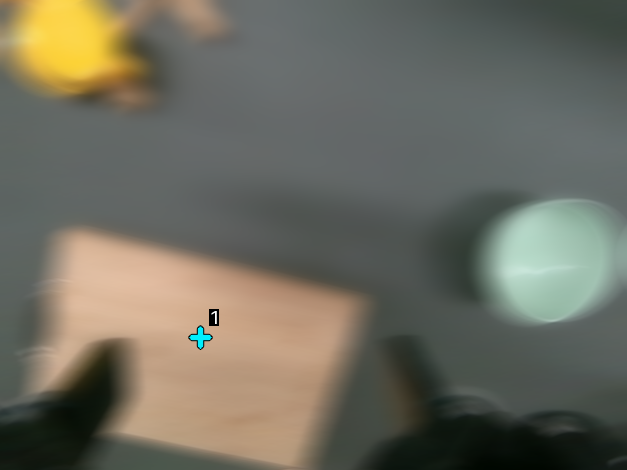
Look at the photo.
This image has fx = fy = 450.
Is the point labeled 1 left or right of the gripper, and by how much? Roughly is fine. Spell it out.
left by eighty-six millimetres
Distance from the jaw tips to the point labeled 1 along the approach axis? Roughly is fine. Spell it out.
three hundred twenty-nine millimetres
